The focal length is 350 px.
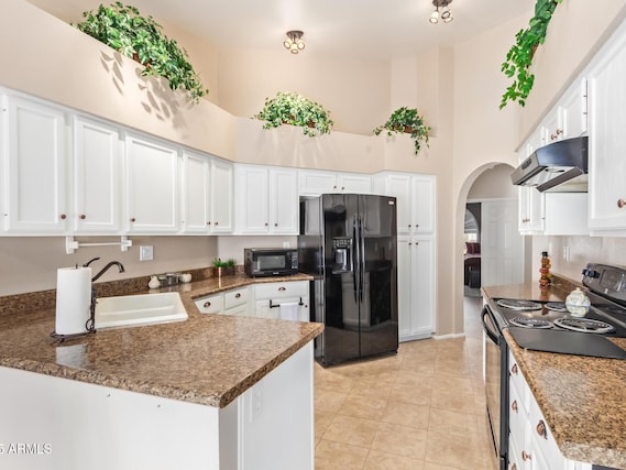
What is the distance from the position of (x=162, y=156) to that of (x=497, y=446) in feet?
10.0

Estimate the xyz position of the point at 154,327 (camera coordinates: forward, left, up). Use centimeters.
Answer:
(172, 77, -45)

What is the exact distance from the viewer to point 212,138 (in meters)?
3.34

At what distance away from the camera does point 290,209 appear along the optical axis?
4028mm

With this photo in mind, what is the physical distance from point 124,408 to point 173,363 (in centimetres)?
19

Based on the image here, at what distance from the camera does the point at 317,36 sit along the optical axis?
4099mm

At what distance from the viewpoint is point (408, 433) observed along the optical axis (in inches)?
94.4

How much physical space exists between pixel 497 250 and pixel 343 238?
4331 millimetres

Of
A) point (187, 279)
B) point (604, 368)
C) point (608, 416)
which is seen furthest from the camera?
point (187, 279)

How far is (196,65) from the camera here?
3.88m

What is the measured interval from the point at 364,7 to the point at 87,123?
2855 mm

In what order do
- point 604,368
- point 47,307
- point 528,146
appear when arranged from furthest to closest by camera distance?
point 528,146, point 47,307, point 604,368

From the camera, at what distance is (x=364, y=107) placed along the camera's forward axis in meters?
4.83

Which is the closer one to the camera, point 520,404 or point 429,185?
point 520,404

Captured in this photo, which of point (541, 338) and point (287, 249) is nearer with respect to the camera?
point (541, 338)

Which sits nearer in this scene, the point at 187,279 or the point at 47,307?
the point at 47,307

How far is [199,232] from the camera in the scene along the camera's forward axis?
10.8 ft

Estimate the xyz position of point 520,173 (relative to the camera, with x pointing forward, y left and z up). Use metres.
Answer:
(1.83, -1.12, 0.33)

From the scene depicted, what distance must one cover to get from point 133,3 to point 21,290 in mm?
2692

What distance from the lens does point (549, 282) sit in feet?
9.73

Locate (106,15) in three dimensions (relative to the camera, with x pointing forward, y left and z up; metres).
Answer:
(2.25, 1.31, 1.39)

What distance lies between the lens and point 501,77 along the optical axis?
4032 mm

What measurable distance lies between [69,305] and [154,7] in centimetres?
311
